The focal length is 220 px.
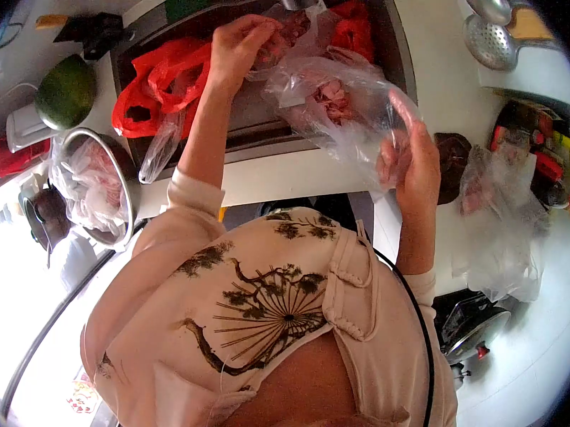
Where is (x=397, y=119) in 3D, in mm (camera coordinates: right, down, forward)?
(138, -115, 222)

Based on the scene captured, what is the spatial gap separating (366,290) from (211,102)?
0.954 feet

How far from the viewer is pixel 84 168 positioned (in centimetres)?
37.9

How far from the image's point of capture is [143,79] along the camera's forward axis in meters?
0.313

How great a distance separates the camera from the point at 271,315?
0.170m

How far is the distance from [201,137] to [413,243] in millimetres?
315

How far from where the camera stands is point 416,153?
0.654ft

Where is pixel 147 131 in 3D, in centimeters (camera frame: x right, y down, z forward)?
(-26.9, -16.6, 34.6)

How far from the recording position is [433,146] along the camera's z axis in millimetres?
199

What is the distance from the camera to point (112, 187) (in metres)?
0.424

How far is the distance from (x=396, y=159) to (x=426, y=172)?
1.67 inches

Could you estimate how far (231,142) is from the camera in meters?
0.591

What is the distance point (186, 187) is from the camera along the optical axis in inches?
11.19

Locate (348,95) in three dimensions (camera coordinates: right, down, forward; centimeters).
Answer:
(14.2, -26.1, 41.7)

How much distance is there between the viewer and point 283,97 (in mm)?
317

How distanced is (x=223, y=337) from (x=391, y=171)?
9.65 inches
